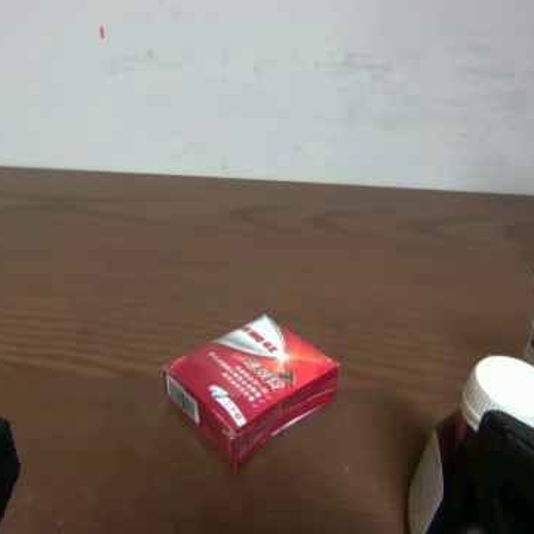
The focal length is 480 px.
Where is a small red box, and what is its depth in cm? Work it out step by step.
Location: (251, 383)
Endpoints: (193, 421), (306, 342)
Size in the image = √((306 − 193)² + (421 − 342)²) = 138 px
True size ≈ 8.6 cm
Distance from the camera = focal length × true size ÷ size in the image = 480 × 8.6 ÷ 138 = 29.9 cm
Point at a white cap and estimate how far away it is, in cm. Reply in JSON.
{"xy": [508, 387], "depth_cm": 18.4}
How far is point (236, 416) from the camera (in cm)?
26.1
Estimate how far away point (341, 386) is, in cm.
32.9
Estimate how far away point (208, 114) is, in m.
0.599
